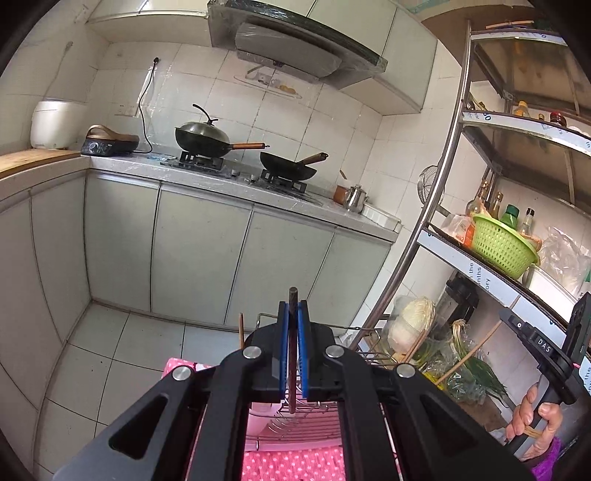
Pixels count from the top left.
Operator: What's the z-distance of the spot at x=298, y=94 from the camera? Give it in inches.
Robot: 48 in.
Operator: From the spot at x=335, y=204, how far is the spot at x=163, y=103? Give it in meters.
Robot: 1.26 m.
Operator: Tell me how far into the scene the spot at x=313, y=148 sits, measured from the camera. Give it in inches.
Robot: 56 in.
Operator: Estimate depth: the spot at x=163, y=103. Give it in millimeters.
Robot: 1014 mm.
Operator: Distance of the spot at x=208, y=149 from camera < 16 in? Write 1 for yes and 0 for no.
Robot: 0
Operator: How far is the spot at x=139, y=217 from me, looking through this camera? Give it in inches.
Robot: 31 in.
